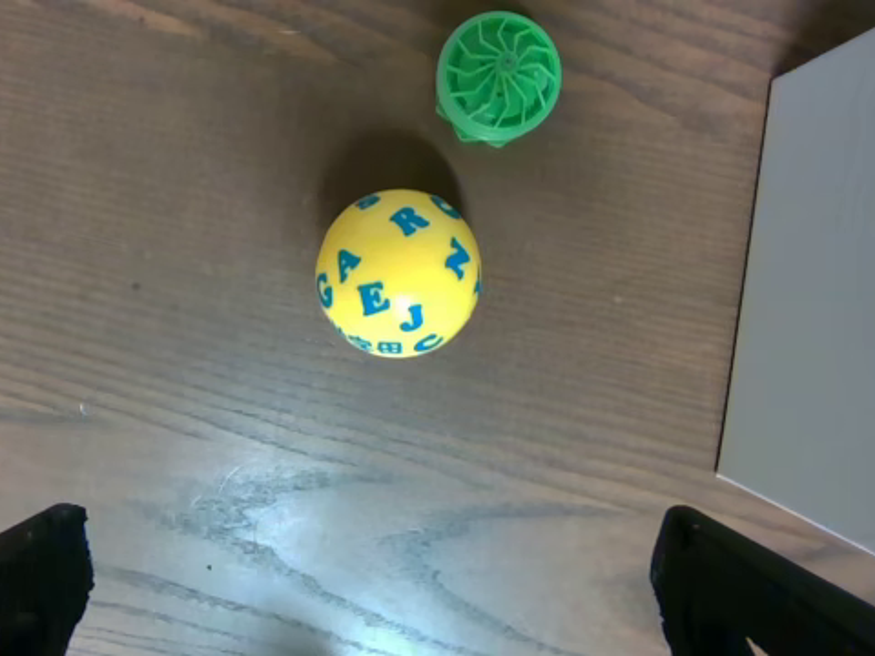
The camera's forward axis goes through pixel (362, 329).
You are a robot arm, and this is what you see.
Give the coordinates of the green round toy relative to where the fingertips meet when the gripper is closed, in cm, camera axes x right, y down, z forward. 5.6, -13.7, 14.6
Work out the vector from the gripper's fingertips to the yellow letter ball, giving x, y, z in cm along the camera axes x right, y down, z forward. 1.2, -5.3, 11.3
